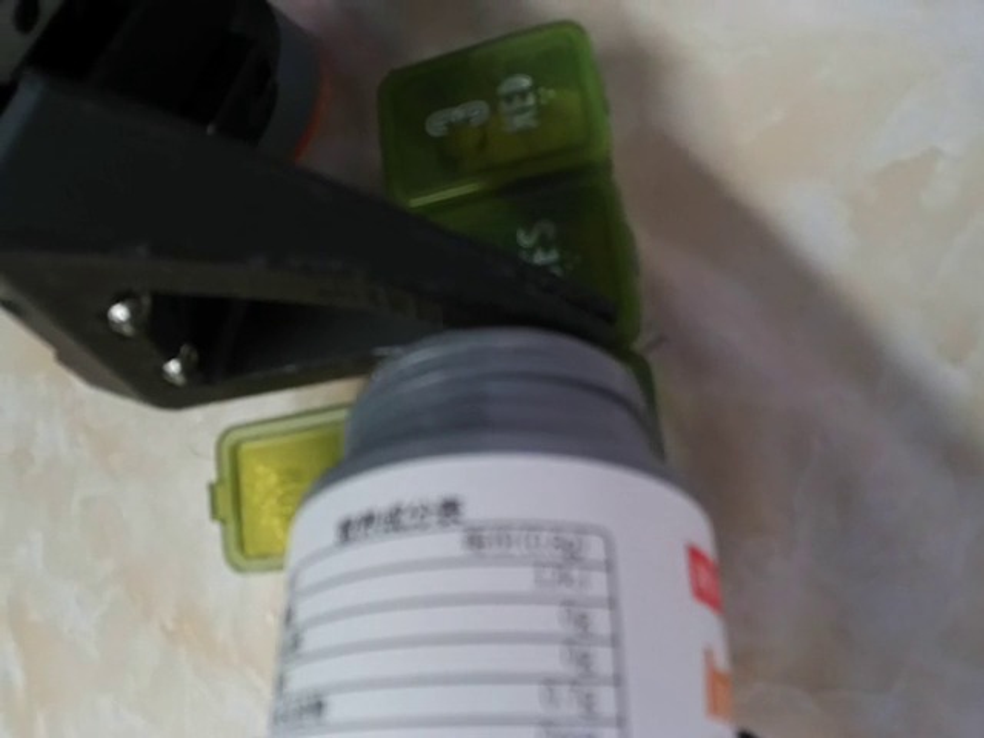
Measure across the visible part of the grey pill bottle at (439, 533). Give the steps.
Actual size ≈ 4.5 cm
Edges: (292, 533), (711, 533)
Size in the image = 711 - 292 = 419 px
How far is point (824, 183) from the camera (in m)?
0.135
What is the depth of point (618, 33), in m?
0.153
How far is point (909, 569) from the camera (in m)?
0.121
